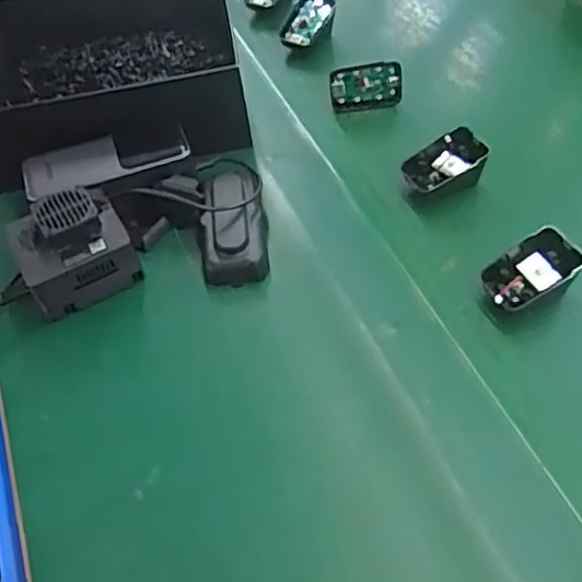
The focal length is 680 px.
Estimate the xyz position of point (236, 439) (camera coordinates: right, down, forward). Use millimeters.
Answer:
(-35, 97, 453)

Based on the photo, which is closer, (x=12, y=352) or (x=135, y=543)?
(x=135, y=543)

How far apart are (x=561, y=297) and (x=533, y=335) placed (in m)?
0.046

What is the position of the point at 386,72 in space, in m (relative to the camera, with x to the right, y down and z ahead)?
(0.093, -0.211, 0.645)

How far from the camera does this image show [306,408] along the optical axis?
0.460 meters

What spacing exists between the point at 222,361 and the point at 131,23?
1.301 feet

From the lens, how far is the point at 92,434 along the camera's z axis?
463 millimetres

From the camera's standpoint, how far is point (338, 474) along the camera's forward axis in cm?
43.5

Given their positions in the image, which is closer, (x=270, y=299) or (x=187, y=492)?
(x=187, y=492)

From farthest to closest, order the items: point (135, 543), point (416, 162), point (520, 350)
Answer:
point (416, 162) > point (520, 350) > point (135, 543)

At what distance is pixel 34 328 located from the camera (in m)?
0.515

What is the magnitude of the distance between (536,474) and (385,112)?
14.78 inches

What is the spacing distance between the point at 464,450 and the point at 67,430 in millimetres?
260

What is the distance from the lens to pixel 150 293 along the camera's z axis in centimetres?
53.0

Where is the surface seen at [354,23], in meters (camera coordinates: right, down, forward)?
(0.075, -0.314, 0.780)

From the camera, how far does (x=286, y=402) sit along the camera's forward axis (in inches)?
18.26

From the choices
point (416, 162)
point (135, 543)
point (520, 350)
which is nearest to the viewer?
point (135, 543)

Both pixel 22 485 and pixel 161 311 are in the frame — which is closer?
pixel 22 485

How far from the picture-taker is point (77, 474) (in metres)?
0.445

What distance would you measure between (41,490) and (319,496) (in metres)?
0.174

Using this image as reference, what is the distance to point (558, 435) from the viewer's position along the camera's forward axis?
0.433 m

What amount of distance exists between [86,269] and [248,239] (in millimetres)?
118

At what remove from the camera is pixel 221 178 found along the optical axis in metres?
0.560
